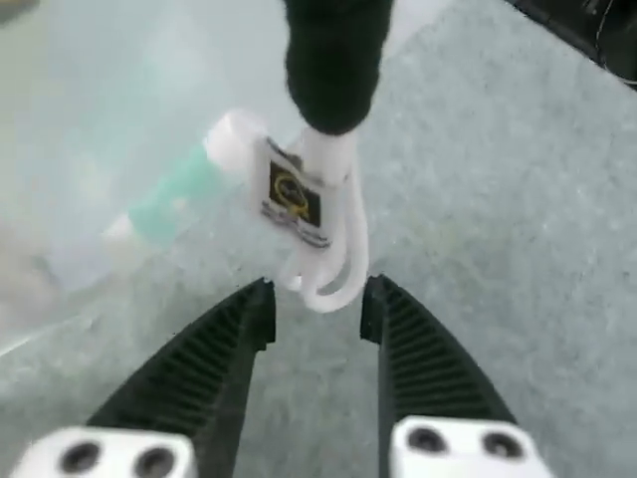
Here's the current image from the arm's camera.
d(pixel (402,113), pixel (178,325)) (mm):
229
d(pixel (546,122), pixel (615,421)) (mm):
226
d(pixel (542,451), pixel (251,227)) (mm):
235
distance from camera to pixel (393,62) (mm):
372
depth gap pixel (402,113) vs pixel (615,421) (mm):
62
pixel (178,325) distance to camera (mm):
284
